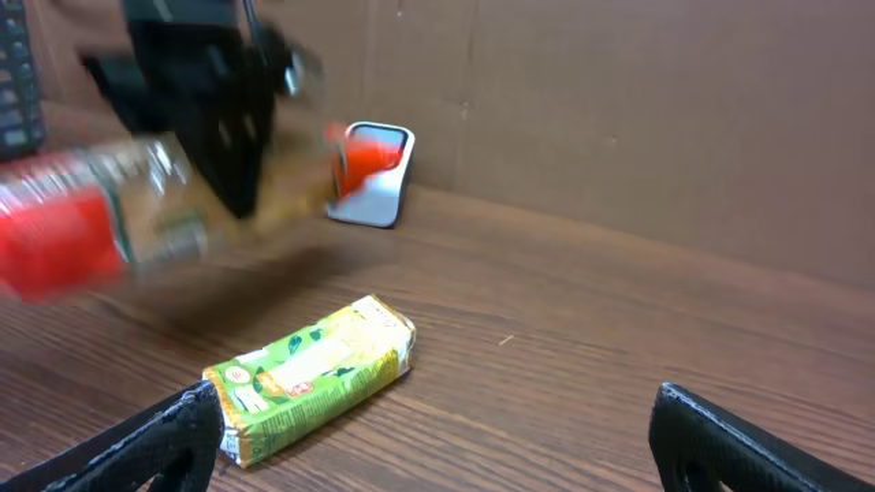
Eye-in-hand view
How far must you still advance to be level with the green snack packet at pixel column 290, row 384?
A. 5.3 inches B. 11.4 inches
A
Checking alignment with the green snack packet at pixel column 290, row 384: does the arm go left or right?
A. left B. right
A
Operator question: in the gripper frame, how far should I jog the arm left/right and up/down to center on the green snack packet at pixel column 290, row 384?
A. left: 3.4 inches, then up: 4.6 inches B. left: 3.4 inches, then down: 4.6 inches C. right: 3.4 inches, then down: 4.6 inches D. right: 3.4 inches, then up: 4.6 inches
B
